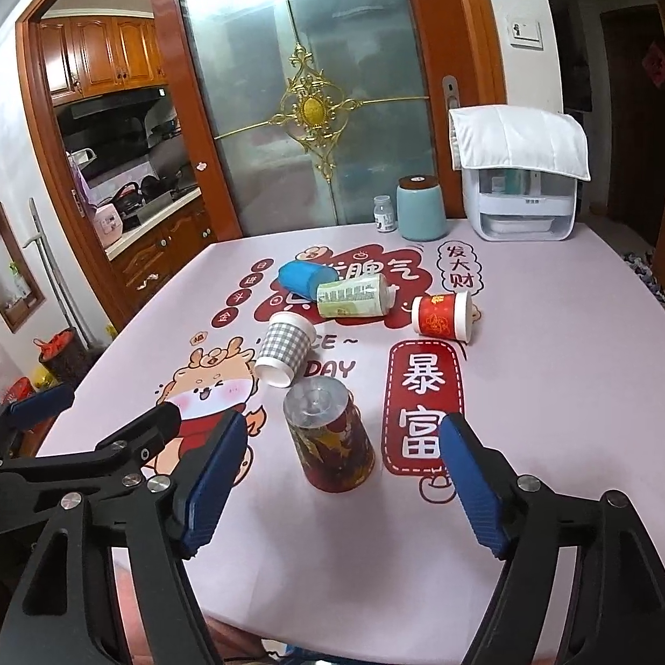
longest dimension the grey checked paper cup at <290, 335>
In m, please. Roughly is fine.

Roughly 0.10m at its longest.

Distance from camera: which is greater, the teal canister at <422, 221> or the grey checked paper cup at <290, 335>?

The teal canister is the farther one.

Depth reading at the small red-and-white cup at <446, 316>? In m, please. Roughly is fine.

Depth: 0.42m.

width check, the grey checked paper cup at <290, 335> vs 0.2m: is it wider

no

